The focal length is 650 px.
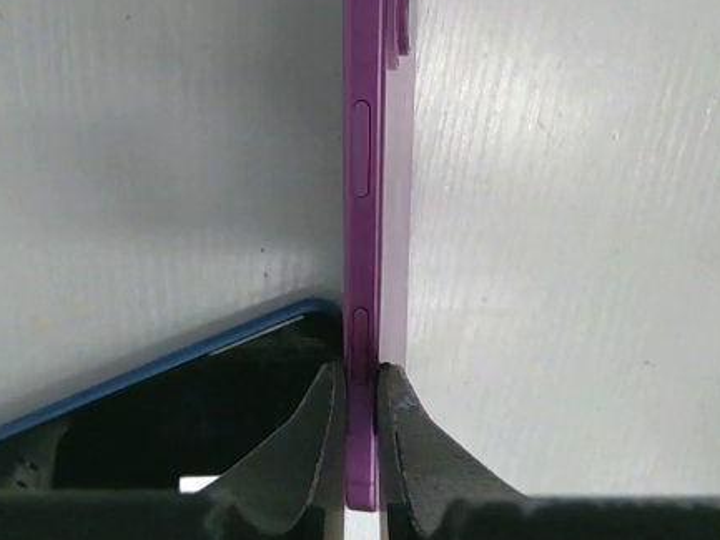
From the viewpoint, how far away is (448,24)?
18.1cm

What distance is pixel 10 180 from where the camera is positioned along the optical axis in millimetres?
181

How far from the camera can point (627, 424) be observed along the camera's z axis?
0.238 meters

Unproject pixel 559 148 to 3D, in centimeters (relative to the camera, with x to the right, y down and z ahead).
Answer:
(6.0, -3.6, 19.7)

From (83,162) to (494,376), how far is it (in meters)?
0.145

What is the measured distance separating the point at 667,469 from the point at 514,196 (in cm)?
13.3

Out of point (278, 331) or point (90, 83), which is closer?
point (90, 83)

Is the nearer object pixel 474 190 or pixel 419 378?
pixel 474 190

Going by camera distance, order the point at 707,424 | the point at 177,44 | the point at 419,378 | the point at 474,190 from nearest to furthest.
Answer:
the point at 177,44
the point at 474,190
the point at 419,378
the point at 707,424

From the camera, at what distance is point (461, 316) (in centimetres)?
21.3

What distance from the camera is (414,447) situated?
3.69 inches

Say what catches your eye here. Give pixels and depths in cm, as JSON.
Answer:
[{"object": "case", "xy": [374, 145], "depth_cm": 11.8}]

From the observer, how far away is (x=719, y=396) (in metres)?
0.239

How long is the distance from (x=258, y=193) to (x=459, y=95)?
0.064 metres

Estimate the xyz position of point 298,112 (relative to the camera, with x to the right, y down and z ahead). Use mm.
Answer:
(-17, -44, 184)

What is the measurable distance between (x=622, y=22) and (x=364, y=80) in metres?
0.109

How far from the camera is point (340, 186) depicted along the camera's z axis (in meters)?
0.193

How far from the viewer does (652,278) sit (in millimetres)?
217
